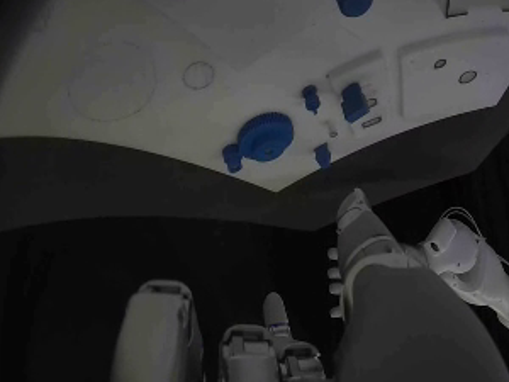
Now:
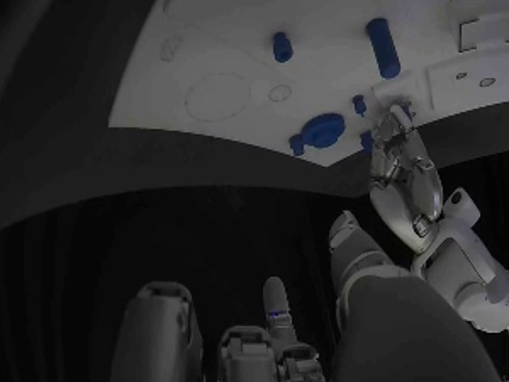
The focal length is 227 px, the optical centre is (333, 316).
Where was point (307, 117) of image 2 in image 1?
[243, 119]
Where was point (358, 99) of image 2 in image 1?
[310, 91]
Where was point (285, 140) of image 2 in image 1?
[217, 151]
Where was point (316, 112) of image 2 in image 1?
[254, 111]
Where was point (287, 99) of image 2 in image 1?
[211, 86]
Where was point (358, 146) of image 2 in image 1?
[313, 165]
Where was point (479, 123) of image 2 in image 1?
[449, 136]
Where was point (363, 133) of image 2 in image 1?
[318, 146]
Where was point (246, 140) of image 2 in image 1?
[165, 151]
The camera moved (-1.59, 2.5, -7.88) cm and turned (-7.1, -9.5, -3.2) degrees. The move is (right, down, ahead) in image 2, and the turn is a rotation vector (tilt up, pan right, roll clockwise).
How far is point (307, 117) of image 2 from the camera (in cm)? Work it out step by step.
Same point in image 1: (243, 119)
Lens distortion: too large to triangulate
Depth: about 24.6 cm
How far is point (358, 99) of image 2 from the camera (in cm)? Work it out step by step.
Same point in image 1: (310, 91)
Lens distortion: too large to triangulate
Depth: about 22.7 cm
